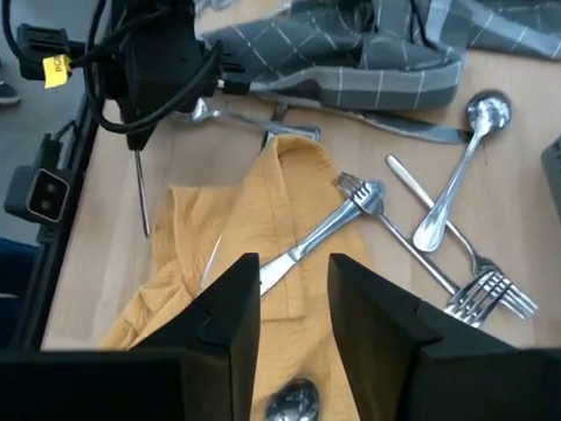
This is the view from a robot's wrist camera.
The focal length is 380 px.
Q: Quick check: how far is the point at (x=440, y=218) from the point at (x=538, y=66)?
(a) 29.3 centimetres
(b) 19.3 centimetres
(c) 12.7 centimetres
A: b
Q: Find the distance between the point at (x=512, y=69) and the camera.
(a) 38.5 centimetres
(b) 77.8 centimetres
(c) 19.1 centimetres
A: a
Q: Give the 3D distance separating the point at (x=512, y=69) and the point at (x=142, y=145).
(a) 19.2 centimetres
(b) 37.3 centimetres
(c) 9.9 centimetres
A: b
Q: Next: the point at (x=538, y=66) or the point at (x=124, y=323), which is closer to the camera?
(a) the point at (x=124, y=323)
(b) the point at (x=538, y=66)
A: a
Q: i need the depth for the point at (x=215, y=308)
(a) 25.3 centimetres
(b) 7.1 centimetres
(c) 13.4 centimetres
A: b
Q: Is the point at (x=440, y=218) out past 70 centimetres from the camera?
(a) No
(b) Yes
A: a
Q: In this picture, how far from the camera is the point at (x=142, y=145)?
(a) 36.2 centimetres
(b) 74.9 centimetres
(c) 8.4 centimetres
(d) 17.5 centimetres
A: a
Q: Let me check the distance from the point at (x=124, y=323) to the point at (x=323, y=151).
(a) 5.4 centimetres
(b) 23.5 centimetres
(c) 11.3 centimetres
(d) 48.7 centimetres
A: b
